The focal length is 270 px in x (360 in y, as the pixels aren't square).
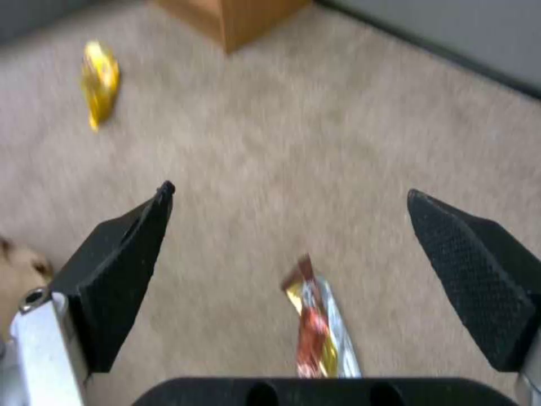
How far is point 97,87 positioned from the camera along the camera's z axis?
47.7 cm

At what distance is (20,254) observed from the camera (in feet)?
0.970

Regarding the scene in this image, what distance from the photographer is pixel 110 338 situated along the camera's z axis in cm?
7.9

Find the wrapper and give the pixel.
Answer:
(318, 332)

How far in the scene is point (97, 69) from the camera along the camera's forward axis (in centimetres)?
50.9
